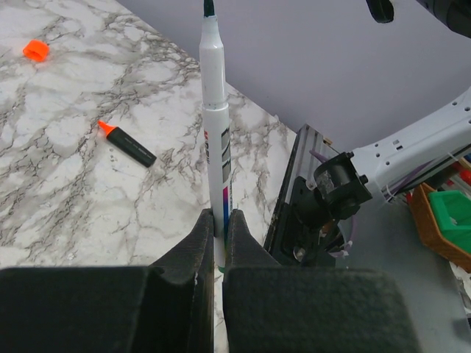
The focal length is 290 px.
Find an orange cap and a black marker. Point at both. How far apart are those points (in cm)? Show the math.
Orange cap: at (35, 51), depth: about 43.2 cm
Black marker: at (132, 148), depth: about 42.3 cm
Offset in the image plane: about 21.3 cm
Depth offset = 43.2 - 42.3 = 0.9 cm
Straight-line distance = sqrt(offset in the image plane^2 + depth offset^2) = sqrt(21.3^2 + 0.9^2) = 21.3 cm
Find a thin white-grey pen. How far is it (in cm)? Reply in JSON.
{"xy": [214, 125], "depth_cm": 10.6}
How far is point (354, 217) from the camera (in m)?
0.629
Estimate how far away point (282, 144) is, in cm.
66.8
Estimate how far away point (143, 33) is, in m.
0.637
